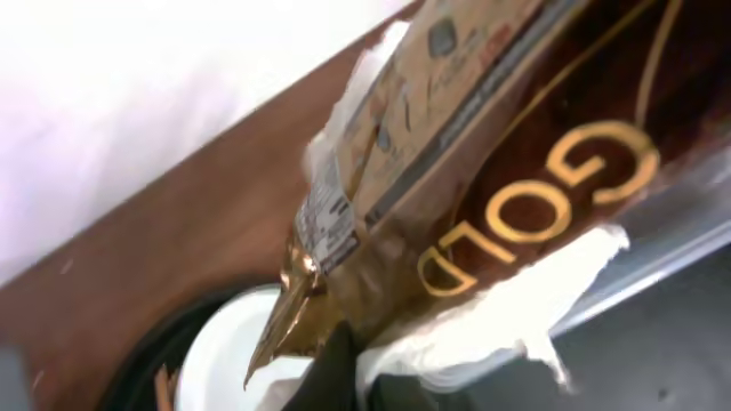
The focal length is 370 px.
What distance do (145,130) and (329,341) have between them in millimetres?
367

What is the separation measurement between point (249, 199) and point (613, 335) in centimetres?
34.6

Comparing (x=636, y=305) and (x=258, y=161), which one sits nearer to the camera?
(x=636, y=305)

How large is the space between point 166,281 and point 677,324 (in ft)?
1.501

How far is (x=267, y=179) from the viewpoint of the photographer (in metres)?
0.386

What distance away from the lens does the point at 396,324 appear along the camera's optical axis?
0.078 metres

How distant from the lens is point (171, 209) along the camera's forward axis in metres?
0.405

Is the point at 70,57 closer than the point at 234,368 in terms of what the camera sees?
Yes

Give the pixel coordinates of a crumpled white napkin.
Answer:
(501, 308)

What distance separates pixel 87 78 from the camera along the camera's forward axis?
0.292 meters

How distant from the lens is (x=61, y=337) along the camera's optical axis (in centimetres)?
39.8

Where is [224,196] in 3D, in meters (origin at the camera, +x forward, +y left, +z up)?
(0.393, 0.146, 0.008)

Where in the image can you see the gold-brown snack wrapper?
(491, 171)

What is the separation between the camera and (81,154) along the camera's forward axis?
13.80 inches

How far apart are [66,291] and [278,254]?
0.841ft

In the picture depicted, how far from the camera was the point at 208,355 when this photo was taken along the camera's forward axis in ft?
1.111

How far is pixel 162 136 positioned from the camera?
383 mm

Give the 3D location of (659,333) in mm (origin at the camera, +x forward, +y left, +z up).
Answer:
(280, -227, -99)

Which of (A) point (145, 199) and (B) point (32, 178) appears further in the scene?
(A) point (145, 199)
